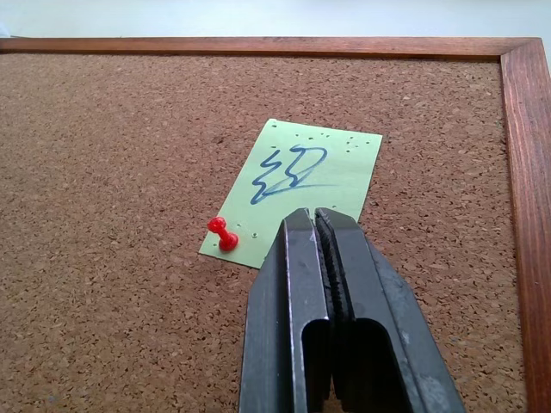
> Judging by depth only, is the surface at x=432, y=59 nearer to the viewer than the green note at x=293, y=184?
no
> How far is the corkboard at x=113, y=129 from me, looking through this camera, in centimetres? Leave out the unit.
18.2
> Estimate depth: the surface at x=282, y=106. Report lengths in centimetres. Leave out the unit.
17.1
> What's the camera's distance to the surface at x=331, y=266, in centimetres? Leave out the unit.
7.2
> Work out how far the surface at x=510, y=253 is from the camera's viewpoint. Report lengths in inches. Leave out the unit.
4.2
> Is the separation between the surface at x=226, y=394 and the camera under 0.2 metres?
yes
